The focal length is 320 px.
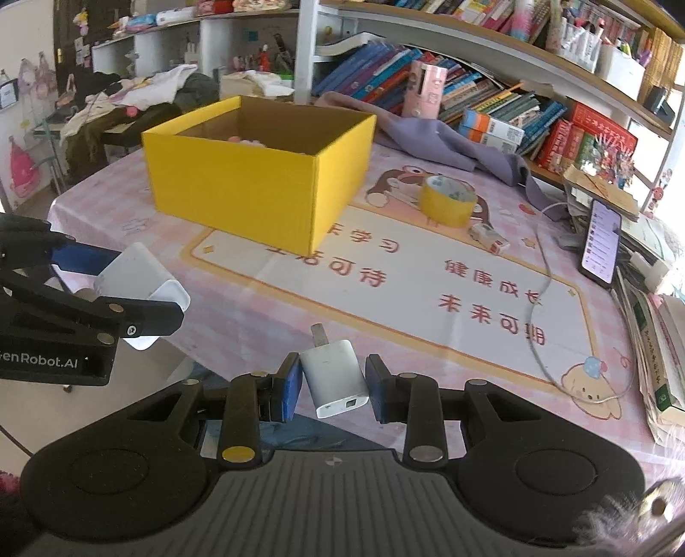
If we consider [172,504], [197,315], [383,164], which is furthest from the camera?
[383,164]

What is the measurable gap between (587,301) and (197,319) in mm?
514

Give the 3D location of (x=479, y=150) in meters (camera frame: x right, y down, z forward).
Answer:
(0.307, -0.282, 0.571)

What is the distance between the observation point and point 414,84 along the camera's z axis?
0.58 metres

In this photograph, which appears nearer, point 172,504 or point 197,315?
point 172,504

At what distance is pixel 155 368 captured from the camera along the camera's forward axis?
3.198 feet

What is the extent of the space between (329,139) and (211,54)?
2.449 ft

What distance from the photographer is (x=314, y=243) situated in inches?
13.14

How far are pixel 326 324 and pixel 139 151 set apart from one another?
0.57m

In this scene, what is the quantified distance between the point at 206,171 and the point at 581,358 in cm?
46.6

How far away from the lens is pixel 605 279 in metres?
0.37

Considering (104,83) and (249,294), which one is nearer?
(249,294)

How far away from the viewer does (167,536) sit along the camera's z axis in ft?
0.11

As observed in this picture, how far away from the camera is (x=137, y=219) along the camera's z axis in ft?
1.20

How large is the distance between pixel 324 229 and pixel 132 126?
67.1 cm

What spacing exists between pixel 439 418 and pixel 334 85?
2.832 feet

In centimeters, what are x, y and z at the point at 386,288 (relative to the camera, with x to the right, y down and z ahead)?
(5.5, 0.3, 32.2)

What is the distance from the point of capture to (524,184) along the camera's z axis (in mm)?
577

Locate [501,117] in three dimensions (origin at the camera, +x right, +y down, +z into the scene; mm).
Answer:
(402, -398, 602)

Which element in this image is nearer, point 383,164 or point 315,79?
point 383,164

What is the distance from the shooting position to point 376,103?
2.334ft

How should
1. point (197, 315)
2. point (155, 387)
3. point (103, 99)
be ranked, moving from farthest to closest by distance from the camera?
1. point (155, 387)
2. point (103, 99)
3. point (197, 315)

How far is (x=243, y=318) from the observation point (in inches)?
11.64
